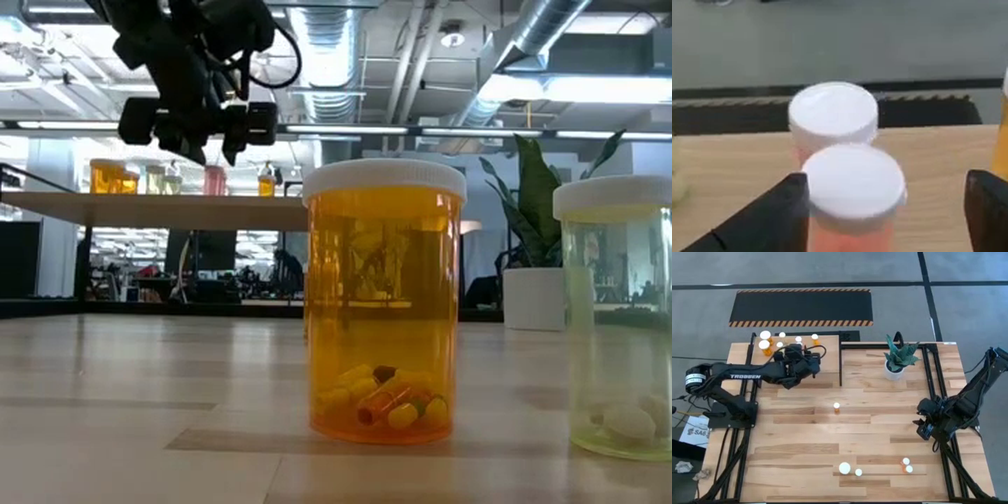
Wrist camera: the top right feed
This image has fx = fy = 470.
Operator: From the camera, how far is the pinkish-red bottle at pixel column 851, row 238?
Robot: Estimated at 0.116 m.
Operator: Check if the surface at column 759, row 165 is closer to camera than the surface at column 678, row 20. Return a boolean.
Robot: true
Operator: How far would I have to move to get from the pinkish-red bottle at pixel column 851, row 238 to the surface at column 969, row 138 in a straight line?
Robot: About 0.121 m, straight-line.
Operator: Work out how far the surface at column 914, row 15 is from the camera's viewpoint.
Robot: Close to 2.345 m.
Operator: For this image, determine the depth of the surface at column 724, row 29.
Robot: About 2.282 m.
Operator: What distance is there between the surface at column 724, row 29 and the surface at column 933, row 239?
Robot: I get 2.247 m.
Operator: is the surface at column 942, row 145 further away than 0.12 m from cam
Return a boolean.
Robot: true
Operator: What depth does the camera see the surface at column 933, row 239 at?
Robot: Maybe 0.178 m.
